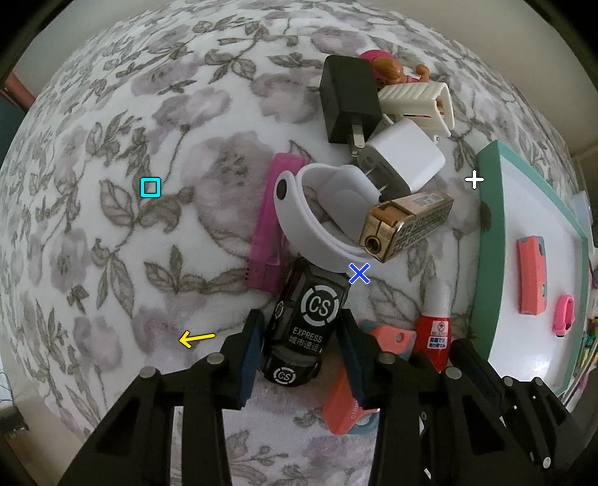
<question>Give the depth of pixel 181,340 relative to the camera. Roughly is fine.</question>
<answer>120 millimetres.</answer>
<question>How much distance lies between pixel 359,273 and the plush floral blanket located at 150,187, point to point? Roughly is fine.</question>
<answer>148 millimetres.</answer>
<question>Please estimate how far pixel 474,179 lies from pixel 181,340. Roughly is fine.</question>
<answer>248 millimetres.</answer>
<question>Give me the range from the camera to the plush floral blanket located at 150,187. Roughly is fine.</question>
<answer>128 millimetres.</answer>
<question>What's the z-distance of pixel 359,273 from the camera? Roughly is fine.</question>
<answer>128 millimetres.</answer>
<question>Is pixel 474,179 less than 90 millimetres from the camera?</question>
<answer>No.</answer>
